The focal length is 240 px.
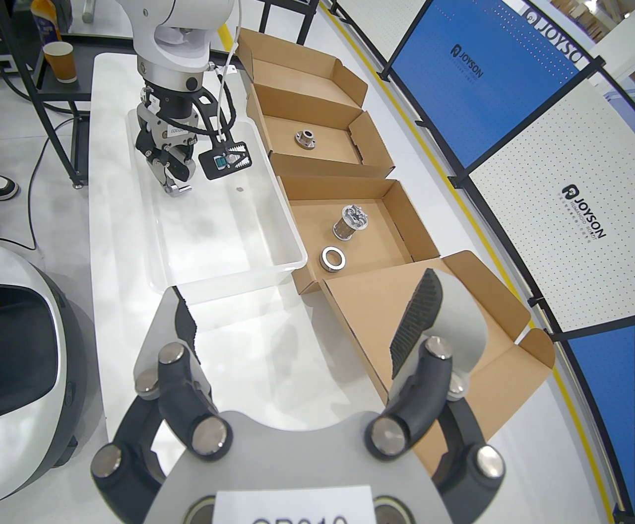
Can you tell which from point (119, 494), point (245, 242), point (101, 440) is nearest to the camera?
point (119, 494)

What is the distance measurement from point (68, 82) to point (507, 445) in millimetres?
2317

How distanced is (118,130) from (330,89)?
590 millimetres

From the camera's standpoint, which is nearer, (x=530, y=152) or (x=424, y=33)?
(x=530, y=152)

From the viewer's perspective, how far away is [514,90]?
5.418 feet

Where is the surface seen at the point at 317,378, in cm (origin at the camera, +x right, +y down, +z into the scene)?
(0.9, 18.2, 35.8)

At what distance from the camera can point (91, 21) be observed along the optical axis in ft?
4.28

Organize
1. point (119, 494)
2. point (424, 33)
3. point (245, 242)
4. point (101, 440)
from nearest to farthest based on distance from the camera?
point (119, 494), point (245, 242), point (101, 440), point (424, 33)

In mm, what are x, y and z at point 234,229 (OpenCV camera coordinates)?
(-135, -49, 415)

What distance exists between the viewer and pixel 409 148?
2022 mm

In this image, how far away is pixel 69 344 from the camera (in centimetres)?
54.7

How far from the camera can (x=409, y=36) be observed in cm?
216.1

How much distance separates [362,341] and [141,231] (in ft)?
1.17

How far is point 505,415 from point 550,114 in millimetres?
2248

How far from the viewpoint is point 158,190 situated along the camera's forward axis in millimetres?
392

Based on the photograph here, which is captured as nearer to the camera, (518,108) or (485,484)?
(485,484)

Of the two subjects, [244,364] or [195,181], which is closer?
[244,364]

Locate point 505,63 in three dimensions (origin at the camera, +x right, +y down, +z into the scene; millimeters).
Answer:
(1482, -1487, 1645)

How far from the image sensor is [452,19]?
6.014 feet

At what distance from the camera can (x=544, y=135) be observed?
1.57 metres

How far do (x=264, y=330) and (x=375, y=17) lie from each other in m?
3.56

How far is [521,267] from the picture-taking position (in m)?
1.85

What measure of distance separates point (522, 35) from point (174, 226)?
2615 millimetres
